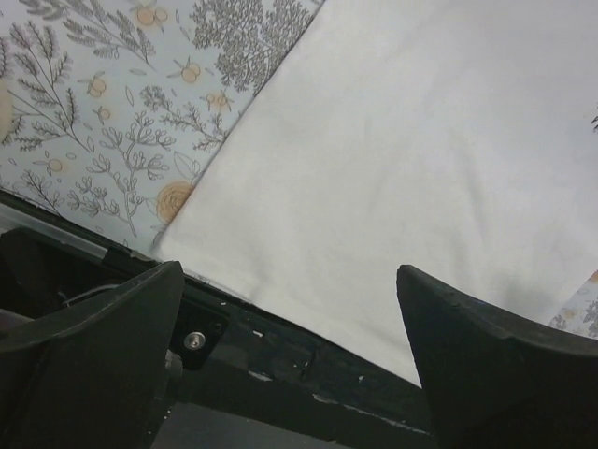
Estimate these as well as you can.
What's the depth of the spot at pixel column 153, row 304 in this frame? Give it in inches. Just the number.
4.7

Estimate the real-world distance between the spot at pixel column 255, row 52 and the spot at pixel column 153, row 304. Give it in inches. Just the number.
9.2

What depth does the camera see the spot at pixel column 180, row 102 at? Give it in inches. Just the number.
11.2

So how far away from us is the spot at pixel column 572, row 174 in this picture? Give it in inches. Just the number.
16.4

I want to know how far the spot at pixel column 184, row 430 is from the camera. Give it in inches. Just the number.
15.5

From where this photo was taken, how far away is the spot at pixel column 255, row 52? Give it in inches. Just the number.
11.3

